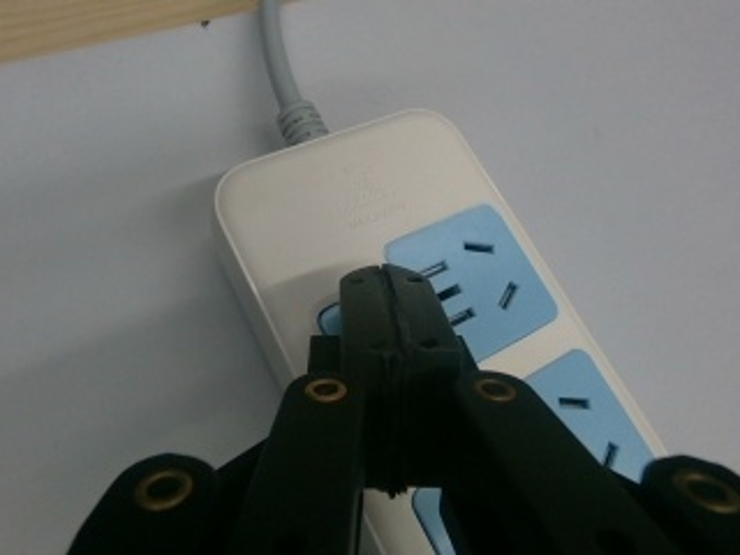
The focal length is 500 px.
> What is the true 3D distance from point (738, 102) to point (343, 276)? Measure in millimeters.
roughly 203 mm
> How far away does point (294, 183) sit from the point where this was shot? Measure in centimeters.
roughly 11.8 cm
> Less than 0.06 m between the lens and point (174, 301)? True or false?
false
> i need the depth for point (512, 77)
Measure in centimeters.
roughly 19.1 cm
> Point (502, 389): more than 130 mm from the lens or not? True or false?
false
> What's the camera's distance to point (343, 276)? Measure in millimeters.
roughly 113 mm
